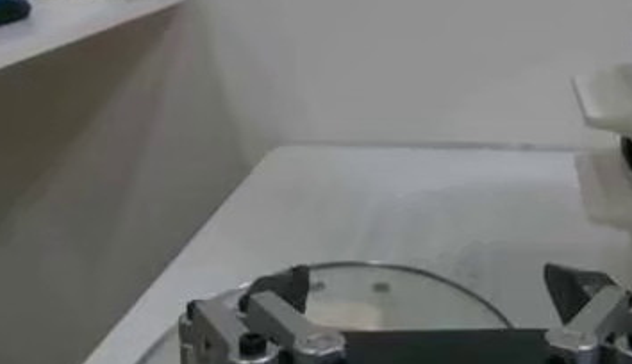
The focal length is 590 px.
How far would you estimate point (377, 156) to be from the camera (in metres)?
0.72

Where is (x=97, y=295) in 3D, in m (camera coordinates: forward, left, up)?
(1.011, 0.345, -0.178)

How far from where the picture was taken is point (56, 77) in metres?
0.84

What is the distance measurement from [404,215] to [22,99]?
59.3 cm

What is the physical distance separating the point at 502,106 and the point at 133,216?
0.56 m

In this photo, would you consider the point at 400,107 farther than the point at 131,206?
No

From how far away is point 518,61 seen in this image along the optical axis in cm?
65.2

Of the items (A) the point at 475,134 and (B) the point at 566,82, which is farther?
(A) the point at 475,134

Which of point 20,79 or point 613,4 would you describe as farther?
point 20,79

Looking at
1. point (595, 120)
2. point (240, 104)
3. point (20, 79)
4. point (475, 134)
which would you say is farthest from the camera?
point (20, 79)

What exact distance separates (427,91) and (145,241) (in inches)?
19.39

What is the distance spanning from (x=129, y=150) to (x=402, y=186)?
420 mm

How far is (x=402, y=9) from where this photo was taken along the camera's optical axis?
0.67 meters

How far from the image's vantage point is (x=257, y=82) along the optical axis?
76.1cm

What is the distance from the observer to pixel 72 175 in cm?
91.3

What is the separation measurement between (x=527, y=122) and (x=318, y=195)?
26.7 centimetres

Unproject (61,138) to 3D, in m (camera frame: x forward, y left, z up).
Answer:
(0.888, 0.357, 0.065)

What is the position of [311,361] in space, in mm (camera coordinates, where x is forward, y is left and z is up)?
(160, 0, -47)

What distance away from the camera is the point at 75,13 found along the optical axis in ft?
1.98

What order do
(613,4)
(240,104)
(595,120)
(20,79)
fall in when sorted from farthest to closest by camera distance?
(20,79), (240,104), (613,4), (595,120)

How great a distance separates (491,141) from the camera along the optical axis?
70.5 cm

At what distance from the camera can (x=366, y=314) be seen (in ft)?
1.48

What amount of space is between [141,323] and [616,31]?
0.56m
